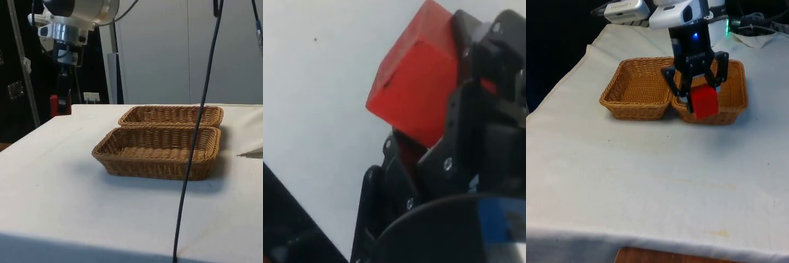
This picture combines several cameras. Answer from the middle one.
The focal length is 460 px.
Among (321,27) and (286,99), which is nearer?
(321,27)

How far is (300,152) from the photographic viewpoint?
1.732 feet

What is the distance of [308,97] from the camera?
47.5 centimetres

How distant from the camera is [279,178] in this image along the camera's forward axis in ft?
1.862

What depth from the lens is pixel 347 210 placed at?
57.0 cm

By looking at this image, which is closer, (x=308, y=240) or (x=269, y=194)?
(x=269, y=194)

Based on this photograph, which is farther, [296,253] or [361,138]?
[296,253]

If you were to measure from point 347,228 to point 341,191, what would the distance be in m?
0.067

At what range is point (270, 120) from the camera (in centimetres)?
50.9

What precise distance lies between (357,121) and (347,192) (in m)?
0.111

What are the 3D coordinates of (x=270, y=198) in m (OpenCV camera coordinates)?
(-0.377, 0.205, 1.410)

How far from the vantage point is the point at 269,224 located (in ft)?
4.892

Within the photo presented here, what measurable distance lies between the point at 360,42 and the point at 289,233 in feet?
4.073

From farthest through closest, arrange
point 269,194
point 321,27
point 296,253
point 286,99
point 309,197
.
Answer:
point 296,253 > point 269,194 > point 309,197 > point 286,99 > point 321,27

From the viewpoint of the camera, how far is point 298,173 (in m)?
0.552

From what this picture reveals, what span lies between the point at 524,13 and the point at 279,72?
0.788ft

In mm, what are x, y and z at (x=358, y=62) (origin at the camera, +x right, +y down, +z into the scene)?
(-33, -64, 432)

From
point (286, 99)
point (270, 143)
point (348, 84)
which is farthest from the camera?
point (270, 143)

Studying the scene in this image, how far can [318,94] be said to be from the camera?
18.46 inches

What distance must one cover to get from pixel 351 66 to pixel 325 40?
3.4cm

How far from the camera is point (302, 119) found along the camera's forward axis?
0.496m

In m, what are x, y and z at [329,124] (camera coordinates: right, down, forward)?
(-0.069, -0.007, 0.490)

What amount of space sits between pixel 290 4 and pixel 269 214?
1143 millimetres
